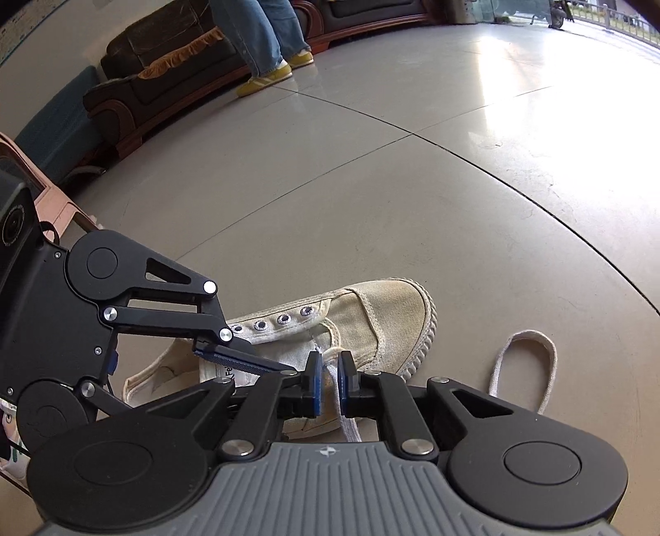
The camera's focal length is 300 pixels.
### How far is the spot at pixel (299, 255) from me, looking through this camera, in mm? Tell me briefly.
The spot at pixel (299, 255) appears at a camera distance of 408 mm.

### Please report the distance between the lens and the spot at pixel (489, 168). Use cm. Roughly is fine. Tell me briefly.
From the viewpoint of this photo, the spot at pixel (489, 168) is 40 cm away.

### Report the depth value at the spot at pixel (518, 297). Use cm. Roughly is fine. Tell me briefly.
The spot at pixel (518, 297) sits 27 cm from the camera.

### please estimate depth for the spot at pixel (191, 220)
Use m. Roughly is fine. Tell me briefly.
From where the picture was taken, the spot at pixel (191, 220) is about 0.58 m away.

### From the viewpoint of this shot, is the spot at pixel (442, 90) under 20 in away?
No

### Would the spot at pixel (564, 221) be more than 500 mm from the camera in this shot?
No

